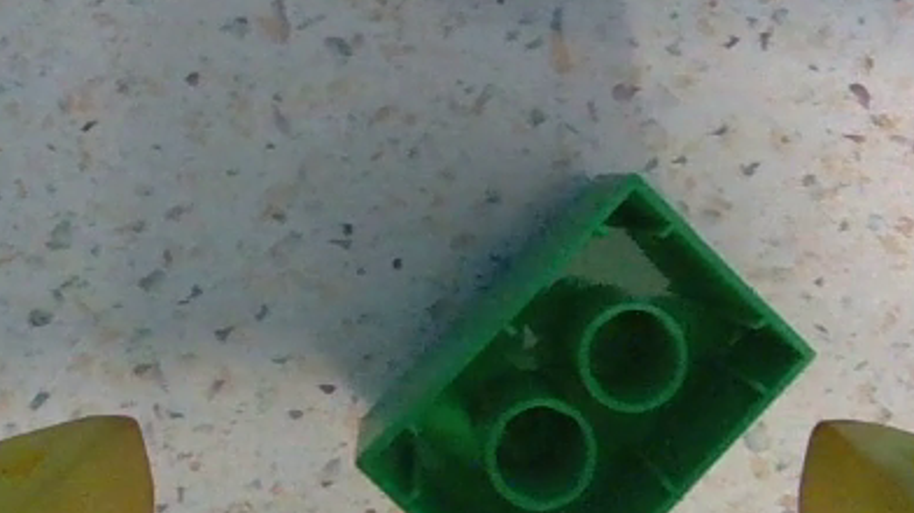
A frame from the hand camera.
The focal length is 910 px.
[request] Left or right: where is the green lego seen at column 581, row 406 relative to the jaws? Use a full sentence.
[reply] To line up with the green lego seen at column 581, row 406, the gripper must shift right.
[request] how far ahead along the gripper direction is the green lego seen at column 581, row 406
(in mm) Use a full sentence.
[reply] Ignoring sideways offset, the green lego seen at column 581, row 406 is ahead of the fingertips along the approach axis by 22 millimeters.
